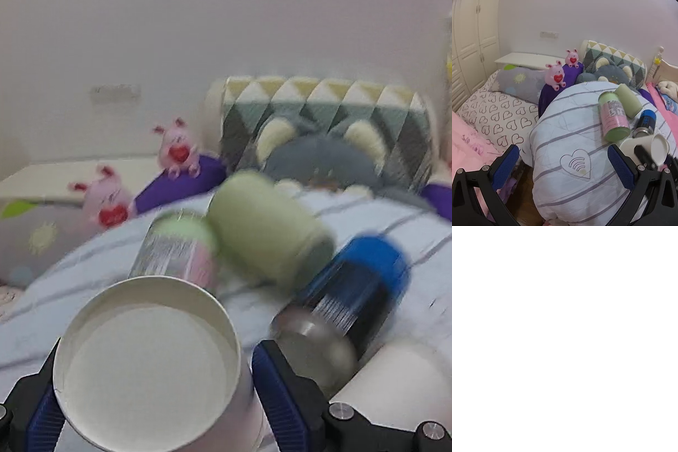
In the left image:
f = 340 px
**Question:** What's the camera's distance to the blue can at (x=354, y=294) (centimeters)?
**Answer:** ~18.9 centimeters

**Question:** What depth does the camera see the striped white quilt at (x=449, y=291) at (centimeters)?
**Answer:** ~26.1 centimeters

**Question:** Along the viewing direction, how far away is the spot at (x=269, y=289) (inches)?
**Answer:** ~11.0 inches

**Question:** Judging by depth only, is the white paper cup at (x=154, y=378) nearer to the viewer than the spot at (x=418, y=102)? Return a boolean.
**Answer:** true

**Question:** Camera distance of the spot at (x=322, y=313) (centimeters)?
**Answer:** ~17.7 centimeters

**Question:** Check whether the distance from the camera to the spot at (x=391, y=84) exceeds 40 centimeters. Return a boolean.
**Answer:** true

